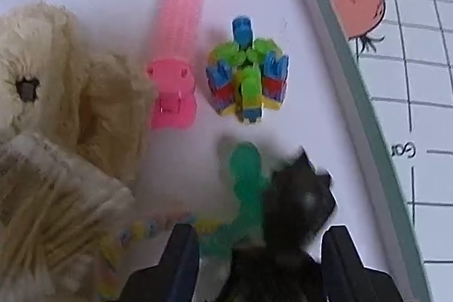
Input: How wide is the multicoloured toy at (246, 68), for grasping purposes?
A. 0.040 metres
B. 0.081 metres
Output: A
